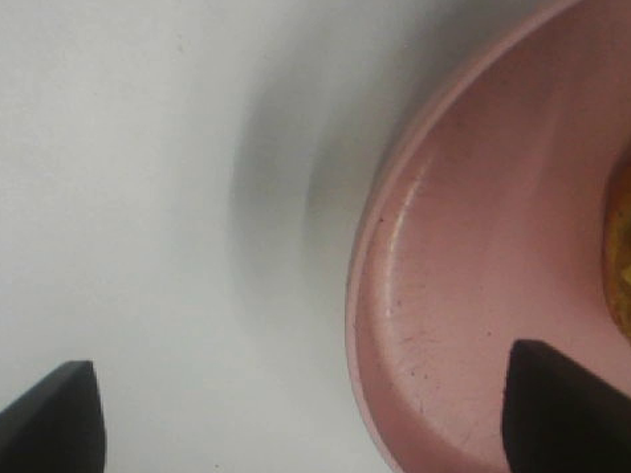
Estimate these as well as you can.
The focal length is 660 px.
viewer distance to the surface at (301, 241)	21.5 centimetres
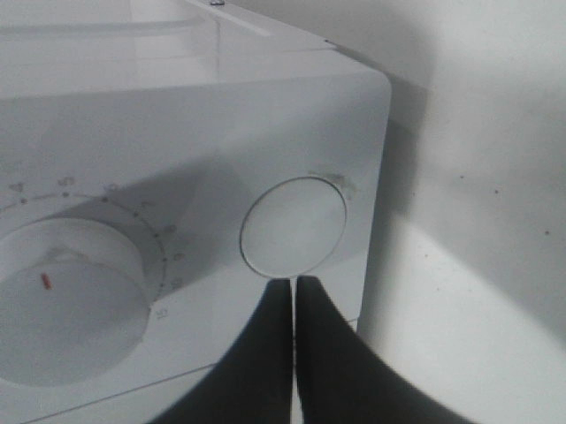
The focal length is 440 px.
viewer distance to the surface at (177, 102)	10.2 centimetres
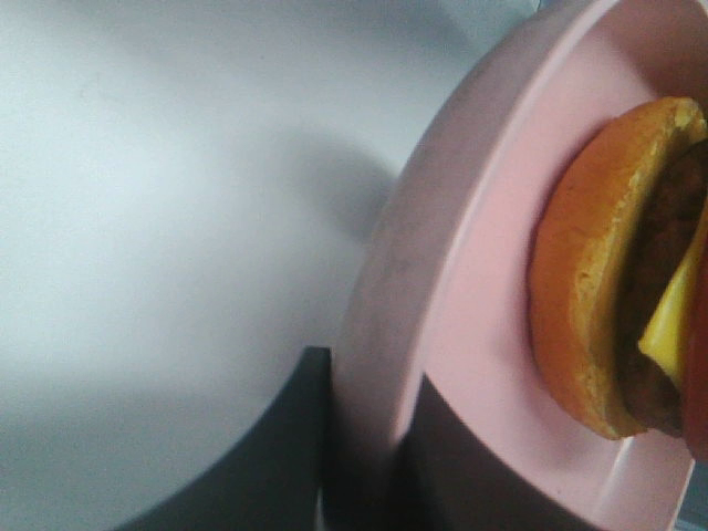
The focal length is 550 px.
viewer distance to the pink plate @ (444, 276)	7.9 centimetres
